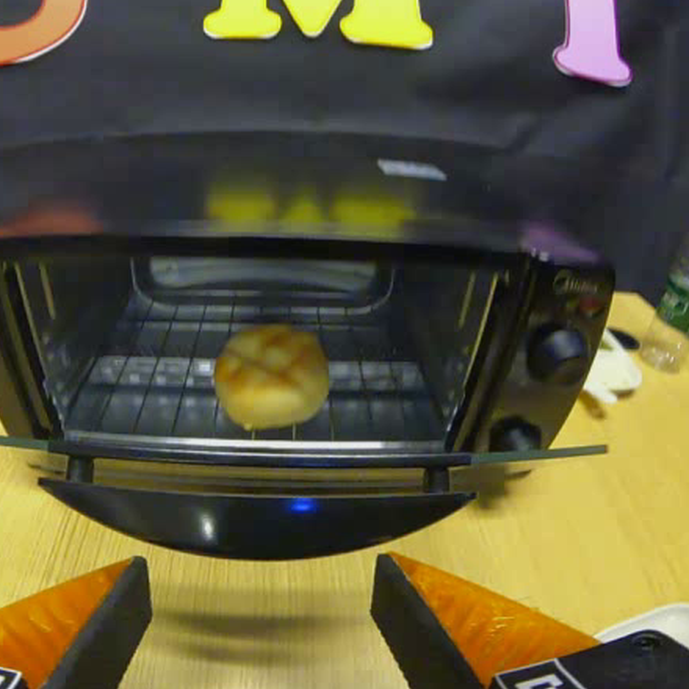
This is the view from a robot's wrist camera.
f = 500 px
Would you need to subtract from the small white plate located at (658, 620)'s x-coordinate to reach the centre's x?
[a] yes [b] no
a

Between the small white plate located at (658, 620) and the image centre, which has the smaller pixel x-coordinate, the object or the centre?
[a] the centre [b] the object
a

